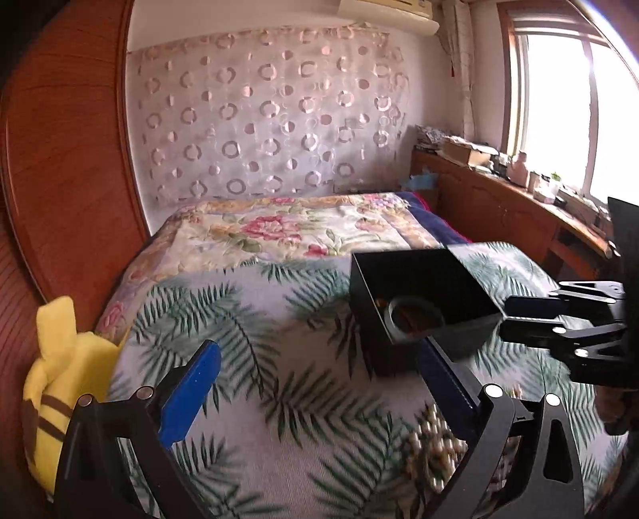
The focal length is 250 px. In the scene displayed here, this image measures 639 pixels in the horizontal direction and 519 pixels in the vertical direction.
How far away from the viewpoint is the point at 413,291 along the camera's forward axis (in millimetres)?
293

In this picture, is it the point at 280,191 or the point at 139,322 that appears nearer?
the point at 139,322

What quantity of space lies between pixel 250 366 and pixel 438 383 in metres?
0.178

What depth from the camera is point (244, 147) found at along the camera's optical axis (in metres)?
1.711

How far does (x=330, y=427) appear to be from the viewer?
6.60 inches

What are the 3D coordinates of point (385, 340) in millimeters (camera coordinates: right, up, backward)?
(51, -53, -178)

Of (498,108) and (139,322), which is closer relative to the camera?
(139,322)

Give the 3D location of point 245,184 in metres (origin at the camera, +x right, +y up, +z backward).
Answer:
(-0.617, 0.727, -1.894)

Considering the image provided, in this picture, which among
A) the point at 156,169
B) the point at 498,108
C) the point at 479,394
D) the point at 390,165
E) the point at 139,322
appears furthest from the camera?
the point at 390,165

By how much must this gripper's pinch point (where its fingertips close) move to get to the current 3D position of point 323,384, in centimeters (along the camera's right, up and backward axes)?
(0.4, -6.5, -7.0)

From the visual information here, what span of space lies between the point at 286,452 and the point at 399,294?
8.59 inches

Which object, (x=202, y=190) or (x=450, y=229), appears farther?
(x=202, y=190)

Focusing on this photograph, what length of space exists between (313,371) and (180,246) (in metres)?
0.883

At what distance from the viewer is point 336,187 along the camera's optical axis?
207.3cm

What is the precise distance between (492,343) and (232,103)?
2.056 metres

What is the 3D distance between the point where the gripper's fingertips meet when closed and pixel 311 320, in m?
0.134

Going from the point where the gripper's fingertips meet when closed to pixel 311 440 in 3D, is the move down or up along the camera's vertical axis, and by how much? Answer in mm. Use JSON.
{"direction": "down", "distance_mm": 96}

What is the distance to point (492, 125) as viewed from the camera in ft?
4.432

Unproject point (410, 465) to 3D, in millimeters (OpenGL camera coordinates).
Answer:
(69, -145, -131)

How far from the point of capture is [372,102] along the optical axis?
1648 millimetres

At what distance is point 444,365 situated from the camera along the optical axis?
83 millimetres

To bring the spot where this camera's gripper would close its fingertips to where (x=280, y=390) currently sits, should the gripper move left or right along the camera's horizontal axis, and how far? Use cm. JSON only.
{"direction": "left", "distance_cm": 3.3}

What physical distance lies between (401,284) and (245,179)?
6.238ft

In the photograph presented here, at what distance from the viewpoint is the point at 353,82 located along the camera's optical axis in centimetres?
153.3

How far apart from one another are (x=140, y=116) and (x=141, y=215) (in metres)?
1.166

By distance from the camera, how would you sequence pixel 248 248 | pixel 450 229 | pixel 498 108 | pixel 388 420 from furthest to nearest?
pixel 498 108
pixel 450 229
pixel 248 248
pixel 388 420

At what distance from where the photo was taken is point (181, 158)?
5.341 feet
